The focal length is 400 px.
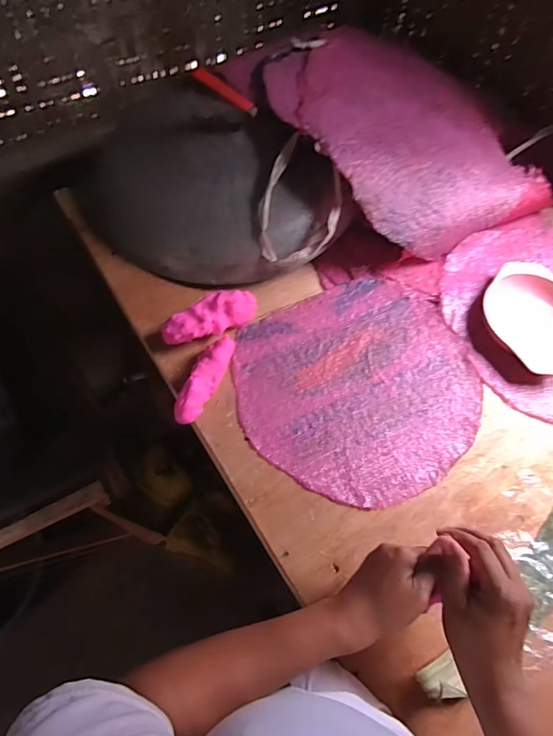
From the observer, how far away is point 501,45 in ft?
3.00

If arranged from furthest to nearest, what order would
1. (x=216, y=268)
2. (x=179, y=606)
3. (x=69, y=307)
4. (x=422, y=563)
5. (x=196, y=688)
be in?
(x=69, y=307), (x=179, y=606), (x=216, y=268), (x=422, y=563), (x=196, y=688)

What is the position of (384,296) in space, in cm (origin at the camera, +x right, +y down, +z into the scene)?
(16.1, -10.4, 65.0)

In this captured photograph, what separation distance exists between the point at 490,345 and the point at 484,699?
1.418 feet

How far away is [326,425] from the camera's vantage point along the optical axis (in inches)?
21.19

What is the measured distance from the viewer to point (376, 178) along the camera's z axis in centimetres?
60.8

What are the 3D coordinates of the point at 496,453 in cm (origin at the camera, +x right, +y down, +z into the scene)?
(28.2, 11.5, 54.0)

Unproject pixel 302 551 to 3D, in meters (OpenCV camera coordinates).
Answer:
(0.030, 0.216, 0.455)

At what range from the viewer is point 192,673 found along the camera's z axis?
302 millimetres

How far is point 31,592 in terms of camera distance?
1025mm

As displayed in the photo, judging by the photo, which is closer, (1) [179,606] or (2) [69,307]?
(1) [179,606]

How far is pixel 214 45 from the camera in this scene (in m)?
1.02

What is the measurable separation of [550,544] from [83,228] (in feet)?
2.64

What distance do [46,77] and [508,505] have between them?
1150 mm

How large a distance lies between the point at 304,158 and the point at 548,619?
26.16 inches

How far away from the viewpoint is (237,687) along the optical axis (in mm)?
304

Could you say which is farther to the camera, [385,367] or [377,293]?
[377,293]

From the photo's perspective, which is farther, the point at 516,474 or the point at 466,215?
the point at 466,215

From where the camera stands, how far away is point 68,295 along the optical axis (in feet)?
4.26

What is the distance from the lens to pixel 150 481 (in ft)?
4.33

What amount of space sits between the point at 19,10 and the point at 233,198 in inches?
23.98

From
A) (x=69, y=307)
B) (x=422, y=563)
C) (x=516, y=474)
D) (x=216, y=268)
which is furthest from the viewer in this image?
(x=69, y=307)

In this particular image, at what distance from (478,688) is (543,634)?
0.547ft
